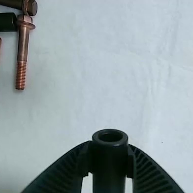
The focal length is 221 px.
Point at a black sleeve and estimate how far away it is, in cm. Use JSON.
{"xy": [109, 170], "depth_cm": 12.1}
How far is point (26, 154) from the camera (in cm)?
23.7
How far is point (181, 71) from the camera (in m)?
0.26
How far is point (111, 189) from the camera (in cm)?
12.6
